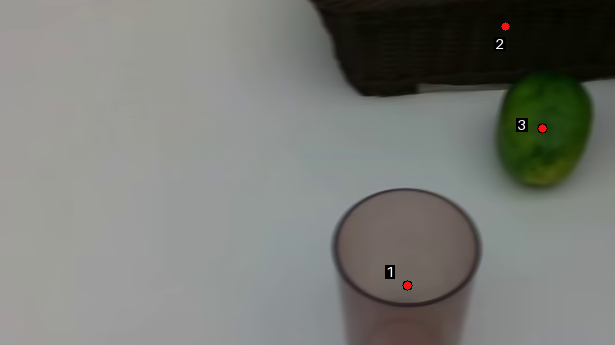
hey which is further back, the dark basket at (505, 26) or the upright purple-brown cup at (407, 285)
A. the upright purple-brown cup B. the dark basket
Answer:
B
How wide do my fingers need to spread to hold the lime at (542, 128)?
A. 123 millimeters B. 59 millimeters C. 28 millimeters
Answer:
B
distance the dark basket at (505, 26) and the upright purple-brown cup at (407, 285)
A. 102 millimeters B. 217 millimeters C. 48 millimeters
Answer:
B
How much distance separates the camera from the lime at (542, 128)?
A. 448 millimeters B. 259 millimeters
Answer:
A
